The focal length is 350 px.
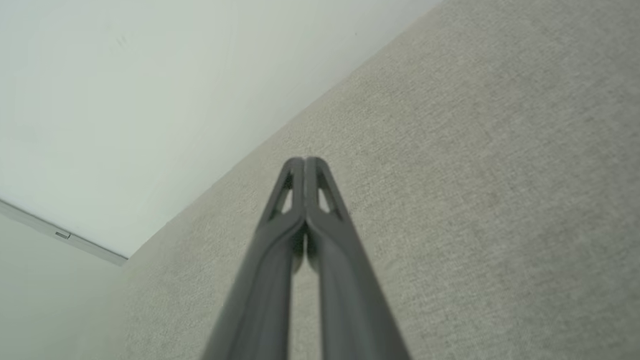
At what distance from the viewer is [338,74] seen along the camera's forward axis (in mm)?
634

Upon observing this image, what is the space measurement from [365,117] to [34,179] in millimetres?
902

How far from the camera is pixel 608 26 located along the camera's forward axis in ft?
0.660

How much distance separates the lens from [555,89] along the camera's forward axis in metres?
0.204

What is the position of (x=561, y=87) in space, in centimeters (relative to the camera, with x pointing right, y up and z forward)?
(13.9, 5.4, 20.2)

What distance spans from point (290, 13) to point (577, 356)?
0.564m

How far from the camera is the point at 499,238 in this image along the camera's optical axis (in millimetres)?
181

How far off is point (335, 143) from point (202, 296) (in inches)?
7.97

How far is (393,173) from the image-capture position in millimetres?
257

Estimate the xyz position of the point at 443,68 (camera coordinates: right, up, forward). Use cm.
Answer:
(10.2, 9.2, 28.7)

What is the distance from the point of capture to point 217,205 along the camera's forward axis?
473mm

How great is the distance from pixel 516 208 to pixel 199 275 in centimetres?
32.0

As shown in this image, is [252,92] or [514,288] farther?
[252,92]

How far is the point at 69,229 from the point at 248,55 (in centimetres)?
77.5

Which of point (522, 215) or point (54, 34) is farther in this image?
point (54, 34)

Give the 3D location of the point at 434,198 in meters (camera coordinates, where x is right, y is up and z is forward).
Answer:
(0.070, -0.011, 0.220)

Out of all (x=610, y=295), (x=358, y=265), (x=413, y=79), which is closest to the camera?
(x=358, y=265)

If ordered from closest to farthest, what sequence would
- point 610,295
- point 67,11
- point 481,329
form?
point 610,295 → point 481,329 → point 67,11

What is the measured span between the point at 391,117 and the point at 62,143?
30.84 inches

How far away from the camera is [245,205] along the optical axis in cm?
40.4

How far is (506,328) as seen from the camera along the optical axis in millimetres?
162

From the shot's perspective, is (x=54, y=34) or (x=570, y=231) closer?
(x=570, y=231)

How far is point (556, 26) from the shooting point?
0.747ft
